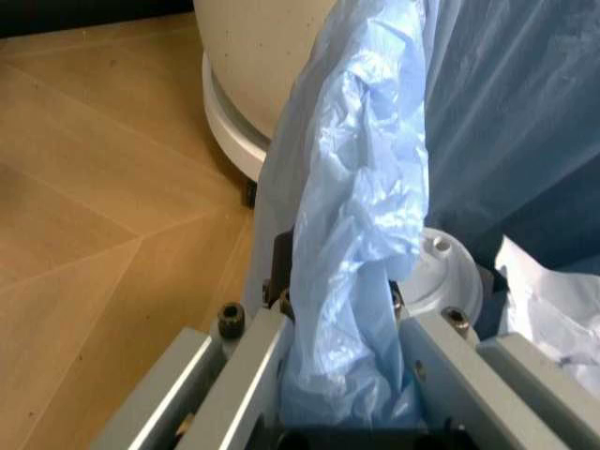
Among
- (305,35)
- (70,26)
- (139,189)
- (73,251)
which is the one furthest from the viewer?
(70,26)

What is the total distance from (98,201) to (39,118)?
0.194m

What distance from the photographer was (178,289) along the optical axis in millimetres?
476

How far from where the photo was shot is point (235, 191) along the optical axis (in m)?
0.568

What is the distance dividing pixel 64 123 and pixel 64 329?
31.4 cm

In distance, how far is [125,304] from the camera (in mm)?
453

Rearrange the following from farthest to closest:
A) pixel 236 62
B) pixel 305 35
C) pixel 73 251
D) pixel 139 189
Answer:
pixel 139 189, pixel 73 251, pixel 236 62, pixel 305 35

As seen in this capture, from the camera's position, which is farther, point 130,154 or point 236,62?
point 130,154

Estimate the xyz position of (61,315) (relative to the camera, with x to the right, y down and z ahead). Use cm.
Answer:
(-34.0, 9.7, 43.3)

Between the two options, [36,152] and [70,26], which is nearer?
[36,152]

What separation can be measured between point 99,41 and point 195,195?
1.266 feet

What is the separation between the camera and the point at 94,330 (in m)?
0.432

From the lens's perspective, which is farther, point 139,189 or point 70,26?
point 70,26

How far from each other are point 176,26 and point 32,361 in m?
0.600

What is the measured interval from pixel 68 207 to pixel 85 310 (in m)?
0.150

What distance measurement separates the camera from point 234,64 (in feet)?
1.284

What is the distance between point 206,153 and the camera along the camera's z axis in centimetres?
59.5

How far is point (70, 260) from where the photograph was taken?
0.468 meters

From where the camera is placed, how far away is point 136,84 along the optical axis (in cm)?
63.7

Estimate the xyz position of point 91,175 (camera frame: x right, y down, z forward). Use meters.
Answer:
(-0.365, -0.066, 0.534)

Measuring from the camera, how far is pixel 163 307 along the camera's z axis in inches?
18.12

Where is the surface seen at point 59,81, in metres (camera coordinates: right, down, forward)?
(-0.481, -0.219, 0.609)

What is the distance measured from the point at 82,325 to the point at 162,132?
299 mm
